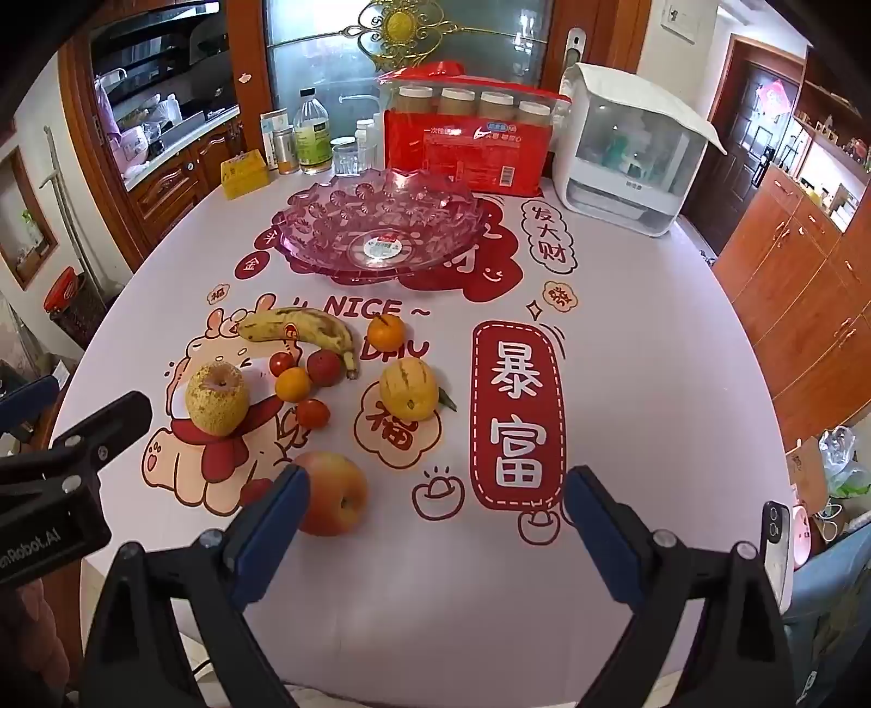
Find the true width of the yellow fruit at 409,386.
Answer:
4.9 cm
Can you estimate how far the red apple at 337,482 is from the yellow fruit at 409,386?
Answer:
9.4 cm
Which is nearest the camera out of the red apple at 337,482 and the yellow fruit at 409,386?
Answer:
The red apple
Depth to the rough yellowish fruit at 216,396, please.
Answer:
24.0 cm
